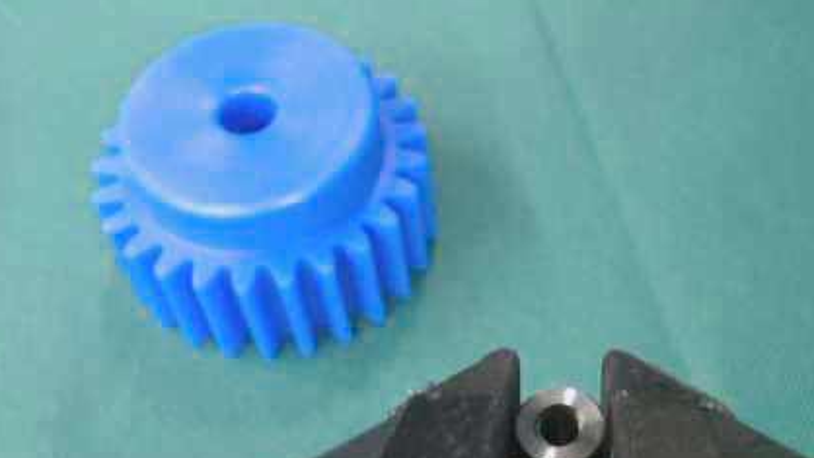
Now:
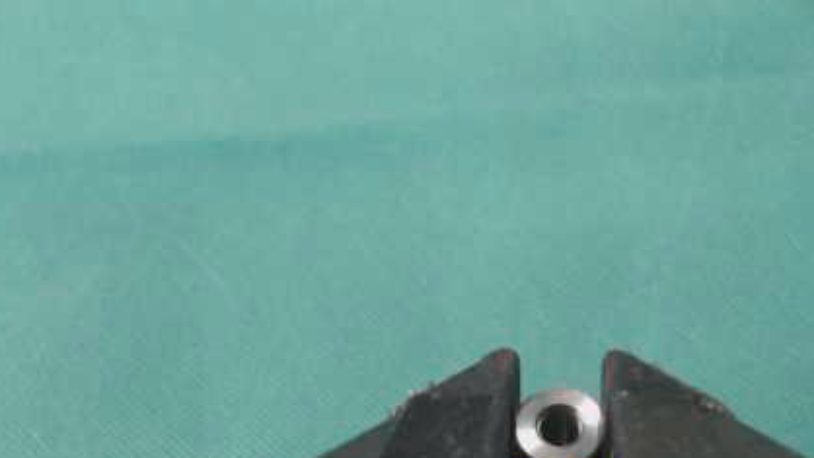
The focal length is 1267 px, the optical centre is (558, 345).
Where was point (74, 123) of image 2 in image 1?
out of view
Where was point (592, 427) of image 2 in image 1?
moved
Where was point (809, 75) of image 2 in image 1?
out of view
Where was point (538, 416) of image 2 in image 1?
moved
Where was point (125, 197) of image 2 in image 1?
out of view
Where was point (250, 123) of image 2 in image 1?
out of view
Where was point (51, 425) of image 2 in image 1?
out of view
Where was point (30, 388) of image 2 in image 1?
out of view
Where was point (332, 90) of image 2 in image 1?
out of view
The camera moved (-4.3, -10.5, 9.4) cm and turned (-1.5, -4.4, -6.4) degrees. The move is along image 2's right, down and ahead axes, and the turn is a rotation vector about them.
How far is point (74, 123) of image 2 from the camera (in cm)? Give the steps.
Same point in image 1: out of view, so can't triangulate
Depth by eye ≈ 30.7 cm
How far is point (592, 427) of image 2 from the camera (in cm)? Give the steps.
Same point in image 1: it moved, so can't triangulate
Depth by eye ≈ 14.3 cm
